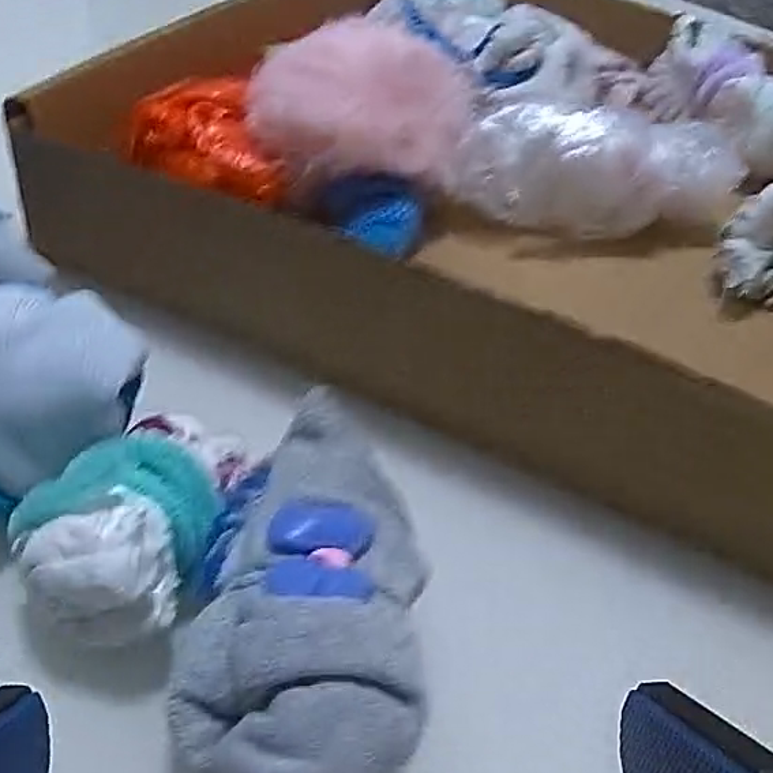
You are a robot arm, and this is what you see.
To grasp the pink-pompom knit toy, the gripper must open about 68 mm.
